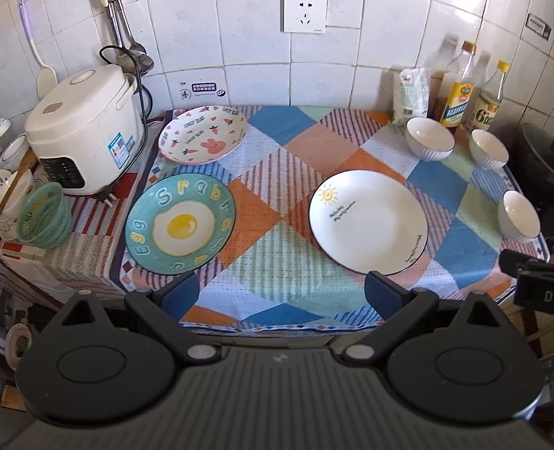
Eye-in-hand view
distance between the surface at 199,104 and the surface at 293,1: 13.4 in
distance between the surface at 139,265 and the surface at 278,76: 18.8 in
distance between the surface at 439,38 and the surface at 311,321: 26.4 in
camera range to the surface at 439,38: 16.4 in
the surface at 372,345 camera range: 2.5 in
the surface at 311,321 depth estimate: 18.7 in
